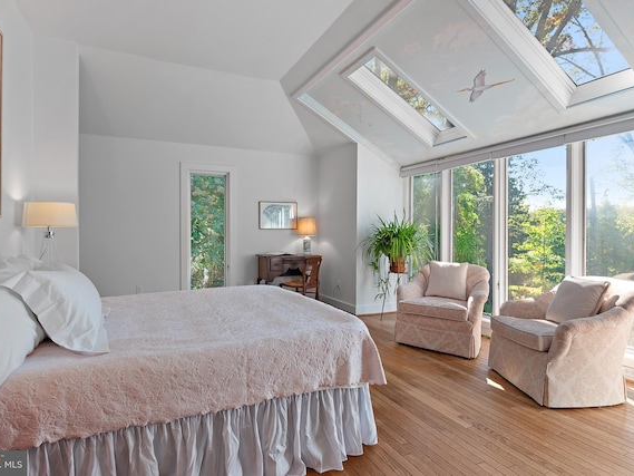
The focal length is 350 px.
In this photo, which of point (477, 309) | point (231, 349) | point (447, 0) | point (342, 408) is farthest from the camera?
point (477, 309)

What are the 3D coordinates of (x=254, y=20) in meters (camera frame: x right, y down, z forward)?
(-0.57, -1.96, 3.15)

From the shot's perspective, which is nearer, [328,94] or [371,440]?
[371,440]

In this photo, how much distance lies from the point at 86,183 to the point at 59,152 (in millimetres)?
1446

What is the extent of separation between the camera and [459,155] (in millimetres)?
4416

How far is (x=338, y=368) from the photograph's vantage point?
1.84m

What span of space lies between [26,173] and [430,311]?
3874 mm

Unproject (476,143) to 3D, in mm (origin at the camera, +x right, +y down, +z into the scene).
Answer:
(1817, -1082, 4062)

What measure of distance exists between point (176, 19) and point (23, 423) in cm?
324

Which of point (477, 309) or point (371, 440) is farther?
point (477, 309)

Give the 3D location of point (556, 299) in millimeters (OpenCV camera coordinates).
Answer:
(2013, 516, 3013)

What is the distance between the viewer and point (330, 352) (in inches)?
71.4

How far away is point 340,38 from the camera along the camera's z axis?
11.0ft

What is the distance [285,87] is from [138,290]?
11.2 ft

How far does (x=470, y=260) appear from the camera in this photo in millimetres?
4437

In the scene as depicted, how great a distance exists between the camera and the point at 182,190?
16.6 ft

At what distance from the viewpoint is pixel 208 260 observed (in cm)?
538

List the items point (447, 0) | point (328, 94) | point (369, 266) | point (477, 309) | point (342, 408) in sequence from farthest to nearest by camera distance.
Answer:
point (369, 266), point (328, 94), point (477, 309), point (447, 0), point (342, 408)

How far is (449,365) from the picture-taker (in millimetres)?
3286

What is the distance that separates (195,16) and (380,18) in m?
1.61

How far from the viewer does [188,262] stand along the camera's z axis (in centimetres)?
512

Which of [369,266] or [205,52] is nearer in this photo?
[205,52]

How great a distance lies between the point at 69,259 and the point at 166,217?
1751mm
